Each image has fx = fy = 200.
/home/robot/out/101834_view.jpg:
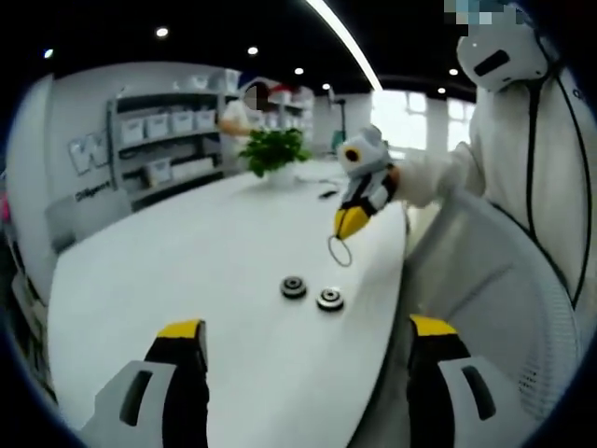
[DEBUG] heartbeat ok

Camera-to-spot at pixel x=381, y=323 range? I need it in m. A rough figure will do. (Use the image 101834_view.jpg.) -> Around 0.25m.
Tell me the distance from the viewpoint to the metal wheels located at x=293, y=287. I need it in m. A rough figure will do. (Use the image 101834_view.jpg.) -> It's roughly 0.31m from the lens.
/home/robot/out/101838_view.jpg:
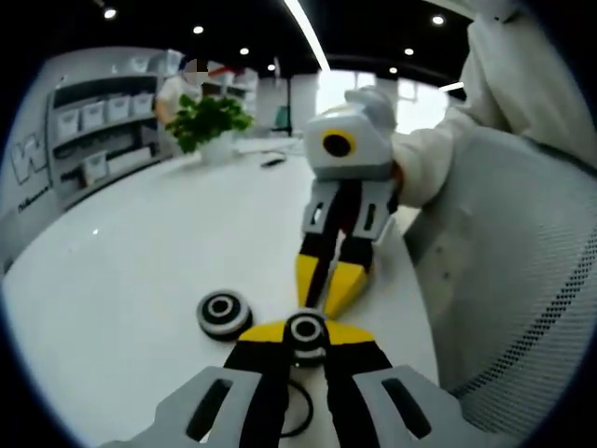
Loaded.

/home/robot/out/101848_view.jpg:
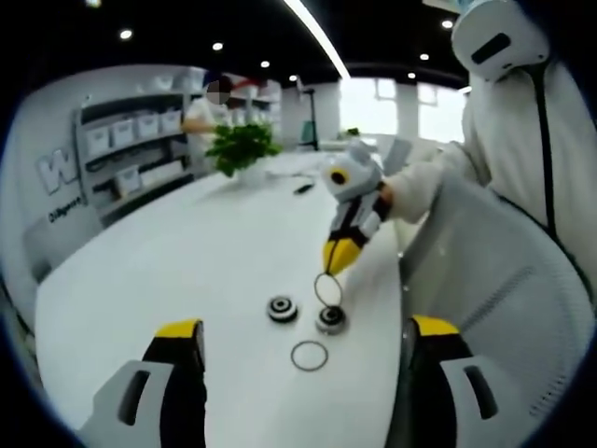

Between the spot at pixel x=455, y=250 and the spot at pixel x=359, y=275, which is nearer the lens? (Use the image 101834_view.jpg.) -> Looks like the spot at pixel x=455, y=250.
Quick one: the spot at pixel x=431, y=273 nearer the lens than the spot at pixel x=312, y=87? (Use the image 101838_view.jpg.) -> Yep
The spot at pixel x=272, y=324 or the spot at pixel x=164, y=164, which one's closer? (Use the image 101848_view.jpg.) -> The closer one is the spot at pixel x=272, y=324.
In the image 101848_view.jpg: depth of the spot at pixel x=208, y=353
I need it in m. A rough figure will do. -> I'd say 0.20m.
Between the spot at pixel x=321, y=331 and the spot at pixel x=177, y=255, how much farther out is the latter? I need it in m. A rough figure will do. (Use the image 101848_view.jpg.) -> The spot at pixel x=177, y=255 is 0.18m farther back.
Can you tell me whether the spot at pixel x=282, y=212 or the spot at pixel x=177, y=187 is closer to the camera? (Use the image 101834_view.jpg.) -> The spot at pixel x=282, y=212 is nearer the lens.
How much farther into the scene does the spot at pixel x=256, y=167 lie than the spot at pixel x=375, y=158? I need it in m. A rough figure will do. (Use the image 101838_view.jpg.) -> Roughly 0.46m.
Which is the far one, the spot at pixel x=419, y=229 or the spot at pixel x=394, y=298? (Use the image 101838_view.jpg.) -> The spot at pixel x=419, y=229 is the more distant one.
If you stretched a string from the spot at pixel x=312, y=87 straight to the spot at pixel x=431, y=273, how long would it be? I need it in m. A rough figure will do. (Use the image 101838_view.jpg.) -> That's roughly 5.34m.
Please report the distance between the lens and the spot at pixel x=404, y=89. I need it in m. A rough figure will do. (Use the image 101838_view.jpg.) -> Roughly 3.60m from the viewpoint.
